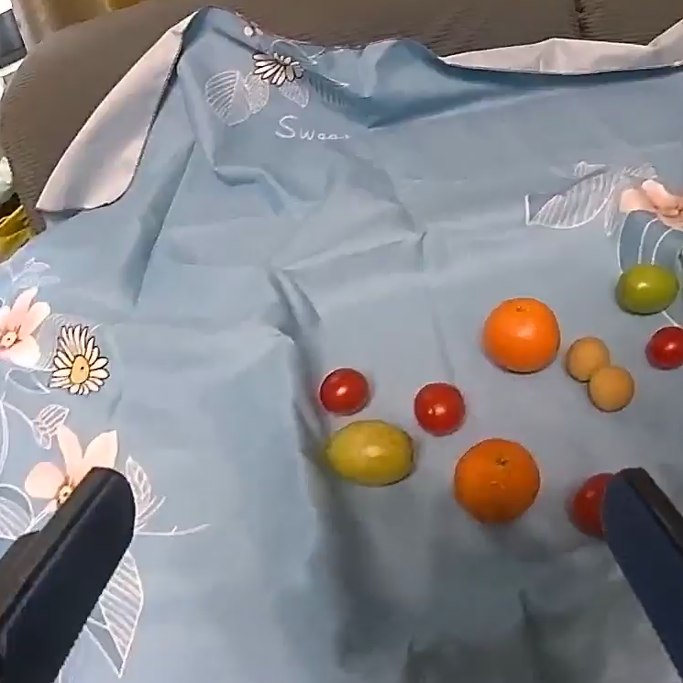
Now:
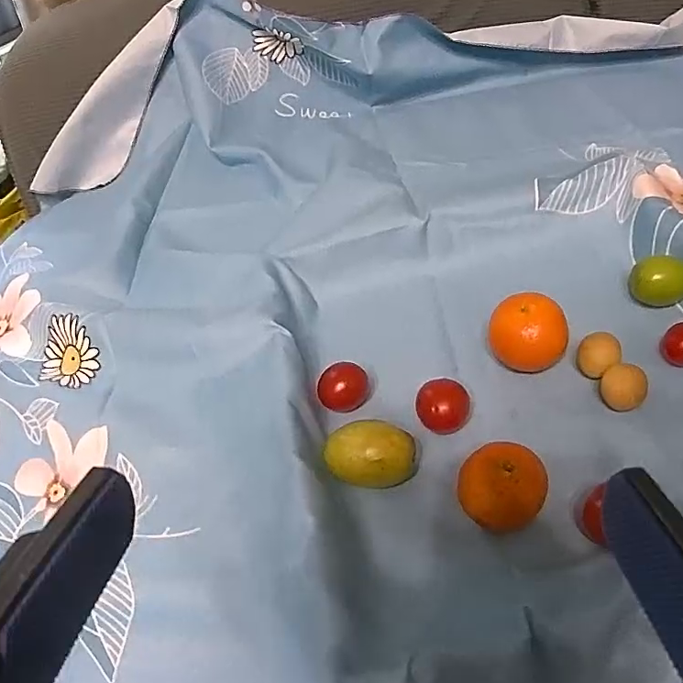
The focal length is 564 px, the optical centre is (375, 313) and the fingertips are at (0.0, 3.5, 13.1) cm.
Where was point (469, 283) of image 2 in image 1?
[465, 292]
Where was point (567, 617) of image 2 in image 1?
[563, 601]
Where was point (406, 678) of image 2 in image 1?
[407, 660]
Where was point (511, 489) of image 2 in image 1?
[505, 483]
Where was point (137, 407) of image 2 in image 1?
[145, 412]
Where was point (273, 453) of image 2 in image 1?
[277, 452]
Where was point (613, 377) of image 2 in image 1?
[601, 379]
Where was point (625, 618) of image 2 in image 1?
[622, 607]
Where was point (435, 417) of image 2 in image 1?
[432, 419]
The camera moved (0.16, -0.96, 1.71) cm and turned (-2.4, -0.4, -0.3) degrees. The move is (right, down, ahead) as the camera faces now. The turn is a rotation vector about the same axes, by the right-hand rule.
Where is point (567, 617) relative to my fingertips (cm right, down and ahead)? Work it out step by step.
In image 1: (563, 601)
Lens distortion: too large to triangulate
Depth ≈ 18.8 cm
Right of the camera ≈ 7.6 cm
Down from the camera ≈ 11.9 cm
From the fingertips = (right, down, depth) - fingertips = (7.6, 11.9, 18.8) - (0.0, 3.5, 13.1) = (7.6, 8.4, 5.7) cm
If I closed now, would that point be between the fingertips? no
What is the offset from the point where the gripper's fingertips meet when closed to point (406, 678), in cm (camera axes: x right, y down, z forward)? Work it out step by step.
In image 1: (407, 660)
Lens distortion: too large to triangulate
Depth ≈ 17.8 cm
Right of the camera ≈ 1.2 cm
Down from the camera ≈ 13.6 cm
From the fingertips = (right, down, depth) - fingertips = (1.2, 13.6, 17.8) - (0.0, 3.5, 13.1) = (1.2, 10.1, 4.7) cm
If I closed now, would that point be between the fingertips? no
